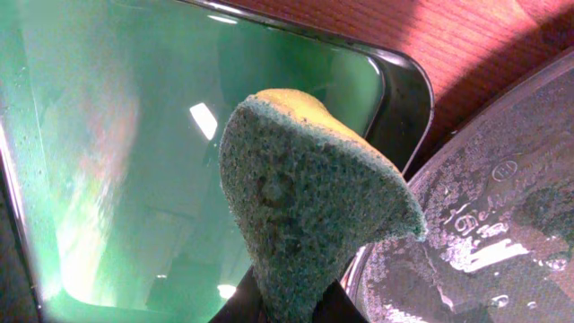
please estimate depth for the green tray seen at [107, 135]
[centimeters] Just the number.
15
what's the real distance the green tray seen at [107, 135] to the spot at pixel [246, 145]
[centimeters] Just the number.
11
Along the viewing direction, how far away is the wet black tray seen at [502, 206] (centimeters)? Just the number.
19
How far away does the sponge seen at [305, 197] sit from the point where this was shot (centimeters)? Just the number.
7
